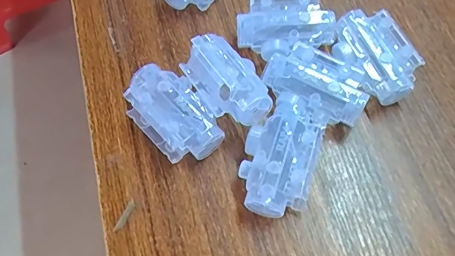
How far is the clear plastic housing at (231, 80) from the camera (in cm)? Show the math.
Edge pixels: (194, 37), (258, 123)
Real size ≈ 7.0 cm
Size in pixels = √((258 - 194)² + (123 - 37)²) = 107 px
Focal length ≈ 410 px
Distance = focal length × real size / size in pixels = 410 × 7.0 / 107 = 26.8 cm
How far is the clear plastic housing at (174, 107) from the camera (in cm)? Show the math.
Edge pixels: (134, 73), (209, 155)
Real size ≈ 7.3 cm
Size in pixels = √((209 - 134)² + (155 - 73)²) = 111 px
Distance = focal length × real size / size in pixels = 410 × 7.3 / 111 = 27.0 cm
